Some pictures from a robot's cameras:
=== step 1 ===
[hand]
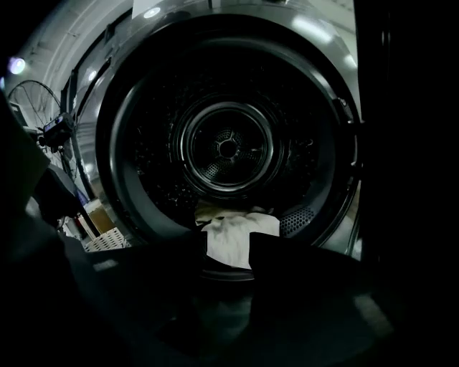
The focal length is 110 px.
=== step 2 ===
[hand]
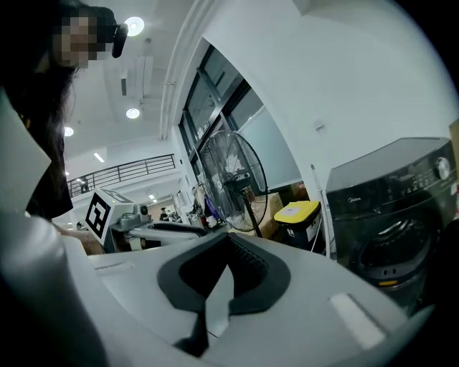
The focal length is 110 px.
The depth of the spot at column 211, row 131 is 2552 millimeters.
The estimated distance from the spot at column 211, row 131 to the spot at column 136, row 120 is 3594 millimeters.
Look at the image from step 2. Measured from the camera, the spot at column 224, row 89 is 1953 millimeters away.
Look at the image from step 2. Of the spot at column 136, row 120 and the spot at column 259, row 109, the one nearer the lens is the spot at column 259, row 109.
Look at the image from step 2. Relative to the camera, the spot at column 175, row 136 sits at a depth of 4037 millimeters.
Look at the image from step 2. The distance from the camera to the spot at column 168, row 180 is 4500 millimeters.
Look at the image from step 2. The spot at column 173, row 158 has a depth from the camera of 4764 millimeters.
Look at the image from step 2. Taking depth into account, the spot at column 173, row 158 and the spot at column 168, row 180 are 1056 millimeters apart.
